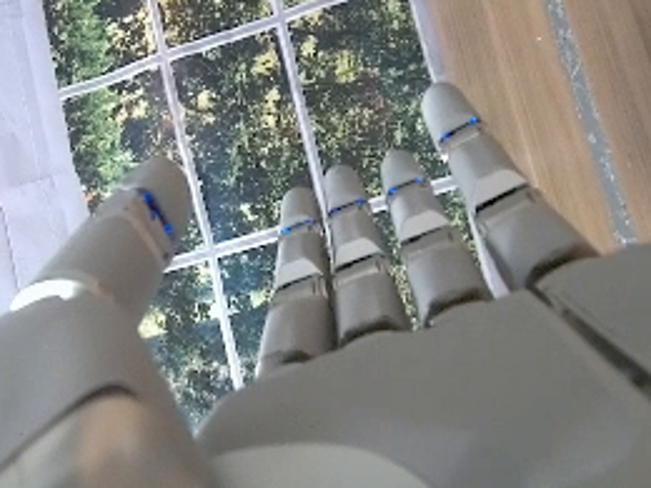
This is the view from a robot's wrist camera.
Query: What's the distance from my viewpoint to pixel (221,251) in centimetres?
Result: 56.2
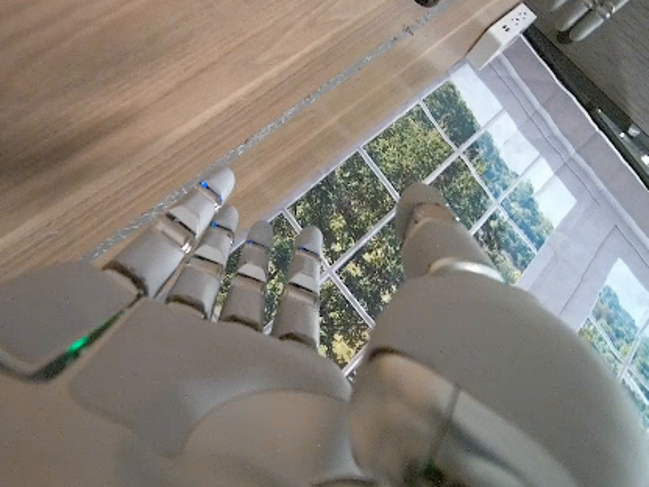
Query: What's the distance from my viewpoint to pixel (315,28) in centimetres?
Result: 27.2
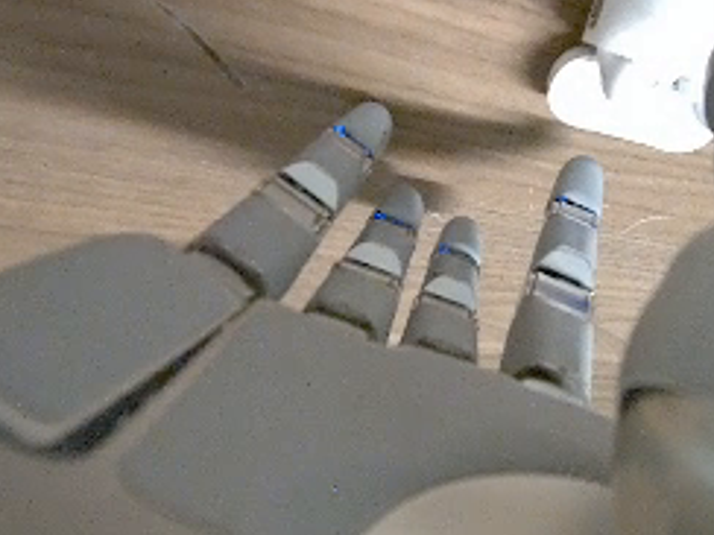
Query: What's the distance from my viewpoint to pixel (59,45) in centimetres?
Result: 17.4
